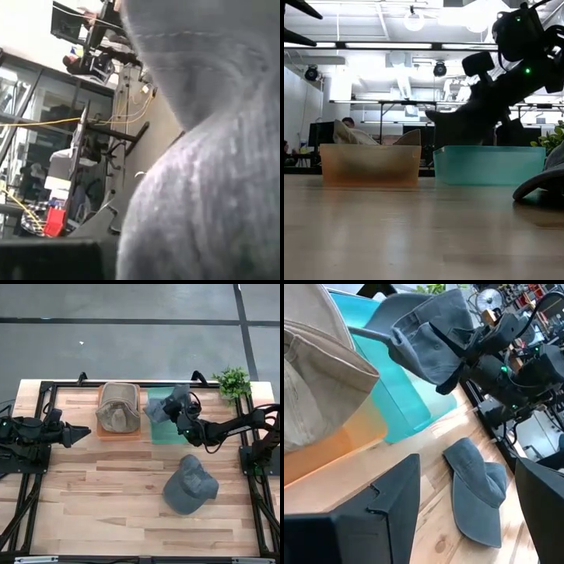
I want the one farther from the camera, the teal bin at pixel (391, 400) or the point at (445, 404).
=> The point at (445, 404) is farther.
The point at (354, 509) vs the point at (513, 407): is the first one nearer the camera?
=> yes
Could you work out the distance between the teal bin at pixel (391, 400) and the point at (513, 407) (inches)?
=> Just about 8.2 inches.
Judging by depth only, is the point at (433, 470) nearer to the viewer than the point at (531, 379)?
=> no
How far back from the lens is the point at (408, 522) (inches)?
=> Close to 3.4 inches.
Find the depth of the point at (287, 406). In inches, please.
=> The point at (287, 406) sits about 11.4 inches away.
